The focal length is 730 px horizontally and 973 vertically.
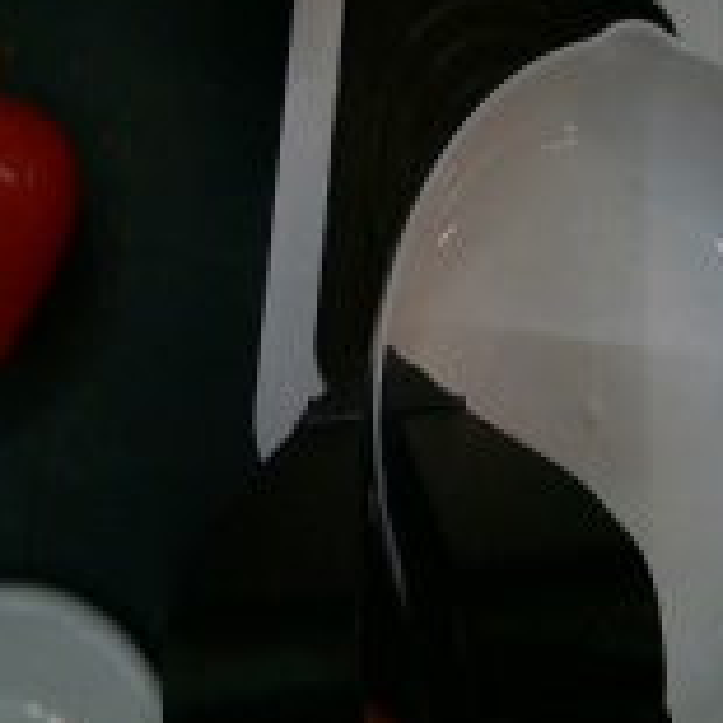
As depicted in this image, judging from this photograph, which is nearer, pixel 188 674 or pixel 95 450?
pixel 188 674

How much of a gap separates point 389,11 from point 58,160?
97 millimetres

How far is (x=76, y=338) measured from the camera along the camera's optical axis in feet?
0.602

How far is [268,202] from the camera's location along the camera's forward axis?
0.645 ft

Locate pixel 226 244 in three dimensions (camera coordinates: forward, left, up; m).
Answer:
(0.193, 0.036, 0.023)

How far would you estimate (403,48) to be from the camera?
0.207 meters

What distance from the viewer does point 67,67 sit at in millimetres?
186

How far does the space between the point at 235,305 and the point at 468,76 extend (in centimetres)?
8.5

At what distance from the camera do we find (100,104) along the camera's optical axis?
18.7 cm

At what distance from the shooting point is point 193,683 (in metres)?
0.072

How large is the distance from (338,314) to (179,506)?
0.181 feet

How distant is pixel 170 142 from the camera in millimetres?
191

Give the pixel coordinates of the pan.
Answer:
(669, 403)

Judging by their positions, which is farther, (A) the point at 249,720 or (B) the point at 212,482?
(B) the point at 212,482

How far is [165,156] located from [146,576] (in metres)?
0.081

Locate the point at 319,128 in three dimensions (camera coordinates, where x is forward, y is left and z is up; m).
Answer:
(0.199, 0.012, 0.048)

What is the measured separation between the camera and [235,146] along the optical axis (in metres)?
0.195
